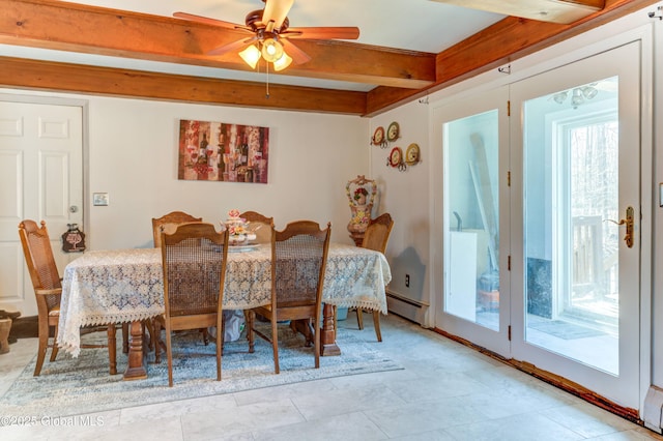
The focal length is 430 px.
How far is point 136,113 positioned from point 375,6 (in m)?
2.77

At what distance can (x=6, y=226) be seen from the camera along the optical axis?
13.4 feet

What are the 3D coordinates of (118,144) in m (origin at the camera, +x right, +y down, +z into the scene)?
(-2.14, -0.77, 4.35)

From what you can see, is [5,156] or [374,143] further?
[374,143]

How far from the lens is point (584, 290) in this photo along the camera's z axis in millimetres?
2648

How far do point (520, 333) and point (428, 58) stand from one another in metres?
2.44

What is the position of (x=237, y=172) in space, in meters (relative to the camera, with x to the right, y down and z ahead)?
(-1.03, -0.53, 4.77)

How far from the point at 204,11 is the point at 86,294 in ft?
6.55

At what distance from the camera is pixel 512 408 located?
2439mm

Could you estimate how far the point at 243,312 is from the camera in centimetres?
354

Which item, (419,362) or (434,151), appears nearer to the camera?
(419,362)

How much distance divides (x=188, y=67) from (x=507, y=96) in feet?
9.52

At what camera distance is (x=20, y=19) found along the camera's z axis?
2.71 meters

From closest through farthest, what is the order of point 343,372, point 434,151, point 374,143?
point 343,372 < point 434,151 < point 374,143

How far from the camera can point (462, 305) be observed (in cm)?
370

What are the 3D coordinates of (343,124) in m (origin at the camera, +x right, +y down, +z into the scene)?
(0.14, -1.16, 5.24)

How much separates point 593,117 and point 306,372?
2.43 m

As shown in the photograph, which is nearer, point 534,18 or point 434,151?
point 534,18

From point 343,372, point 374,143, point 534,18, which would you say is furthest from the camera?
point 374,143

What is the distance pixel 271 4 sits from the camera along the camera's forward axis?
228 centimetres

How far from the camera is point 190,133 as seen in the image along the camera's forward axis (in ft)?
15.0

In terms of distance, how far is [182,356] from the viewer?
3.25m

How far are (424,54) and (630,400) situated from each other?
117 inches
